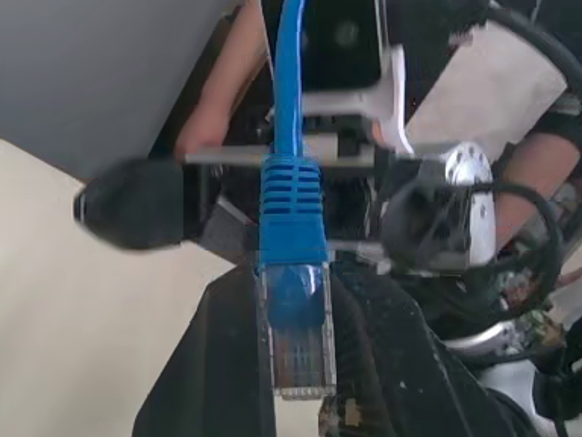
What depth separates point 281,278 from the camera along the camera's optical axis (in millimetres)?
98

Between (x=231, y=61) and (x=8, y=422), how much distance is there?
0.606m

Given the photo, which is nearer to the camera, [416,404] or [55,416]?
[416,404]

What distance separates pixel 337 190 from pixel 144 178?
0.217 ft

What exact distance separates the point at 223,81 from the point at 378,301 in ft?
2.569

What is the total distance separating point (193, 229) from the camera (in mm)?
199

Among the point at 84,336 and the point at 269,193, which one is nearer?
the point at 269,193

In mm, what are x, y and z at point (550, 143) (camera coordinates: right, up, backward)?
(349, 101, -832)

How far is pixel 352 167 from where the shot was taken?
8.11 inches

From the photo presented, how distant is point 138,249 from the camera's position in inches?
7.14

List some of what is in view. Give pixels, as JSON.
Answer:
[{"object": "blue cable", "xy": [293, 217]}]

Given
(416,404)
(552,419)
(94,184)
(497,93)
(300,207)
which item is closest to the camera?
(416,404)

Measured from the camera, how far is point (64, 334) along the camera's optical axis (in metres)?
0.424

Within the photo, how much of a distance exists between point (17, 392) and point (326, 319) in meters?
0.328

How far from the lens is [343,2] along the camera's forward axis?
210 millimetres

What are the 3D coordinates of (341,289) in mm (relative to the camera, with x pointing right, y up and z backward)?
(7, -11, -91)

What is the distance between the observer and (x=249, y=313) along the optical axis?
79 mm

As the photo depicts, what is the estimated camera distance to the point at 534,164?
83.8 cm
